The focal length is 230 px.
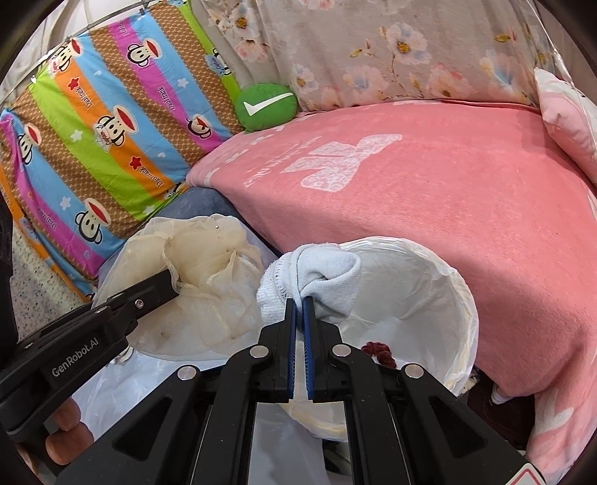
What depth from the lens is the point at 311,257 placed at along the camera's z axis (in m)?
0.118

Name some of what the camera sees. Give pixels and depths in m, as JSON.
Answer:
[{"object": "white knitted sock", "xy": [310, 284], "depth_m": 0.114}, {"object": "white-lined round bin", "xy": [463, 299], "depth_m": 0.195}]

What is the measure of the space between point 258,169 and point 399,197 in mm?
432

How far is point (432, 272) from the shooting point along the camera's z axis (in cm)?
24.9

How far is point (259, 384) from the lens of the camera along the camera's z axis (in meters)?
0.066

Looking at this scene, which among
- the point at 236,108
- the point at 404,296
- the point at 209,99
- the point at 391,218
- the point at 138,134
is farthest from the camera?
the point at 236,108

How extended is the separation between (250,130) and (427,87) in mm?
950

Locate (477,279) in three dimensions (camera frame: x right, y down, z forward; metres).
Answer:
(0.204, 0.033, 0.209)

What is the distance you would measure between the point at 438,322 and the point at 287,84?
1302 mm

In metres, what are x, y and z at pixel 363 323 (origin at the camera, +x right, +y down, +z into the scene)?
(0.119, 0.137, 0.413)

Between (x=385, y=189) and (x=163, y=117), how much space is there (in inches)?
43.36

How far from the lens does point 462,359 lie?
0.507 feet

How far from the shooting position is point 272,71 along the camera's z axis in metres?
0.982

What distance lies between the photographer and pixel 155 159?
0.905 metres

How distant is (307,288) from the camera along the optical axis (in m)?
0.114

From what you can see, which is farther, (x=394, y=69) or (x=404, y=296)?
(x=394, y=69)

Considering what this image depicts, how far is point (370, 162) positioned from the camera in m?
0.424

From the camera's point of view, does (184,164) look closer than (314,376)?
No
